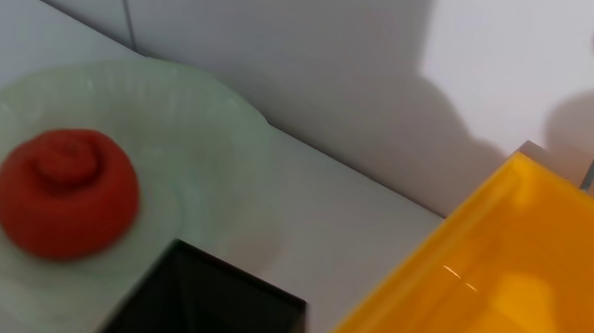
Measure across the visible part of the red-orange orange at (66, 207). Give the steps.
Physical size ~ 8.3 cm
Edges: (66, 129), (66, 260)
Size in the image = 260 - 129 = 131 px
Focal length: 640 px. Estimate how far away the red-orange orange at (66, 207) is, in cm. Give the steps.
Distance from the camera = focal length * physical size / size in the image = 640 * 8.3 / 131 = 40.5 cm
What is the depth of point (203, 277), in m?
0.310
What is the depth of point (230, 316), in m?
0.320
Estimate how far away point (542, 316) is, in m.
0.398
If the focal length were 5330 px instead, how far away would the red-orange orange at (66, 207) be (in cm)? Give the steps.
Distance from the camera = focal length * physical size / size in the image = 5330 * 8.3 / 131 = 337.7 cm
